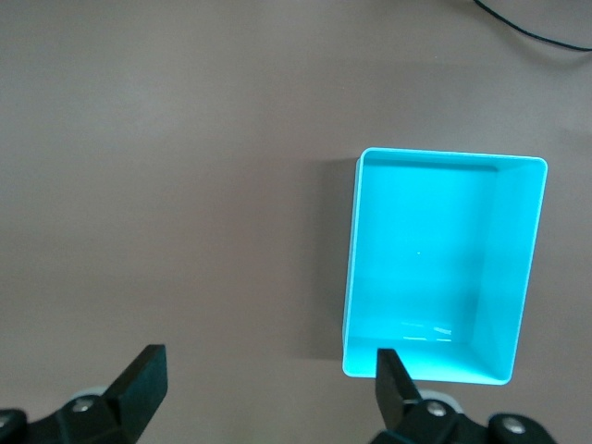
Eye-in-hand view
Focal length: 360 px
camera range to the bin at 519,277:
20 inches.
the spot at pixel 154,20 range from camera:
21 inches.
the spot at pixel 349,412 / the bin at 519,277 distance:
14 inches.
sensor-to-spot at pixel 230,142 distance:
22 inches.
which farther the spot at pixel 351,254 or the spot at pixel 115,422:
The spot at pixel 351,254.
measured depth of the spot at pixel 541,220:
22 inches.
